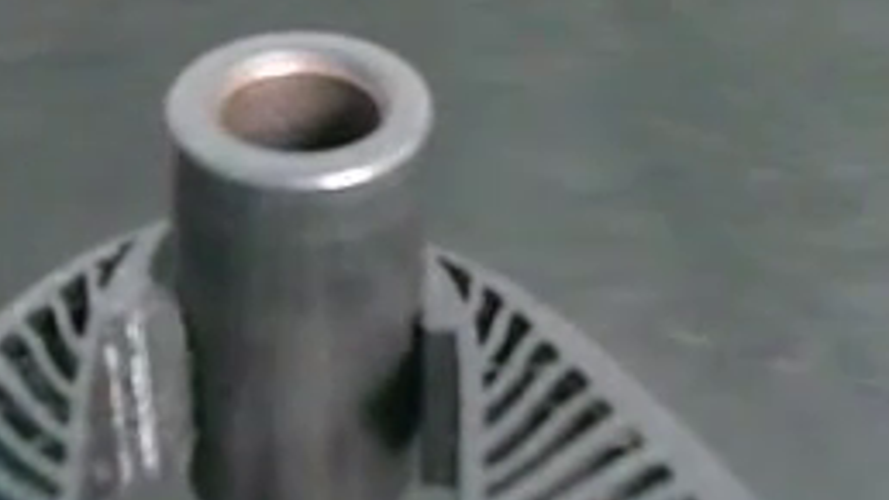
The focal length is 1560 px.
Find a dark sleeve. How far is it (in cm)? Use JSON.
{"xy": [294, 201], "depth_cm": 11.4}
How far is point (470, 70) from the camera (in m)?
0.27
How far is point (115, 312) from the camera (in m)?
0.12
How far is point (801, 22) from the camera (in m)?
0.27
